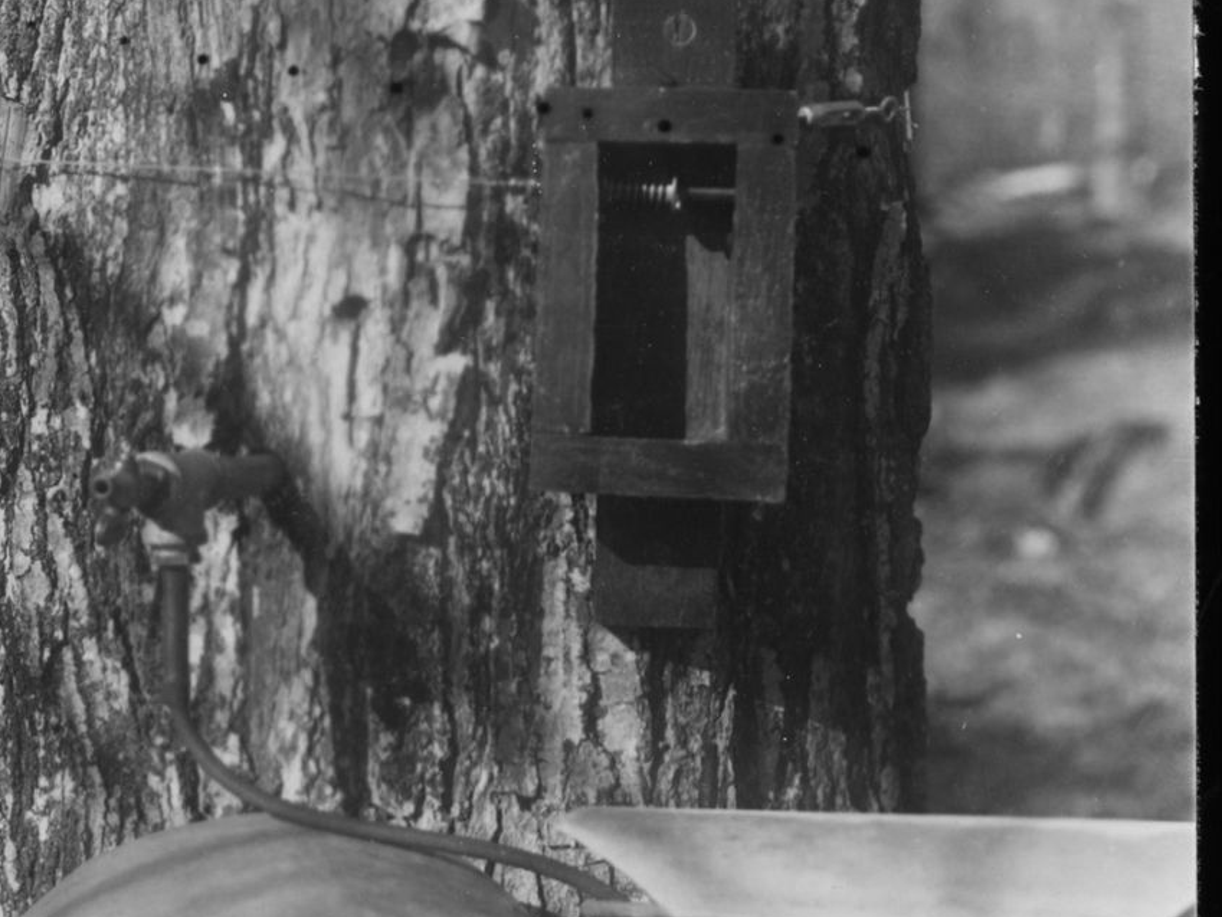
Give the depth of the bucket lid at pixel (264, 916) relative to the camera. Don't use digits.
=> One hundred twenty-seven centimetres
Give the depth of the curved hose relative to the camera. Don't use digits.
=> One hundred thirty-seven centimetres
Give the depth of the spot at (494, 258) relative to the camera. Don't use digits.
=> One hundred forty-four centimetres
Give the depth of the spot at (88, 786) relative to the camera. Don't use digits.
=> One hundred forty-five centimetres
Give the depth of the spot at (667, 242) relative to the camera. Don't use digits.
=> One hundred forty-three centimetres
